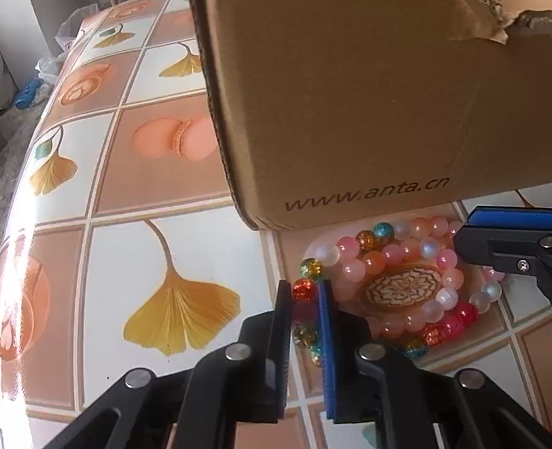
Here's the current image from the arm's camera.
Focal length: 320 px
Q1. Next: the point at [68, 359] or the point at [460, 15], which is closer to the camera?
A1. The point at [460, 15]

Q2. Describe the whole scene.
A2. A black gripper with blue parts reaches toward a string of pink, red and teal beads on a surface patterned with squares. A cardboard box stands just behind the beads. The squares are white and tan, and some are decorated with yellow fan-shaped leaves.

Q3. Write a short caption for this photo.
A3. Gripper reaching for a beaded bracelet

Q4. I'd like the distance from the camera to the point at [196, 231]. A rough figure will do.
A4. 150 millimetres

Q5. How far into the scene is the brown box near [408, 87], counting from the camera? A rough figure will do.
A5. 78 millimetres

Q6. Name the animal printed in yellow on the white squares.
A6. It's a leaf, not an animal.

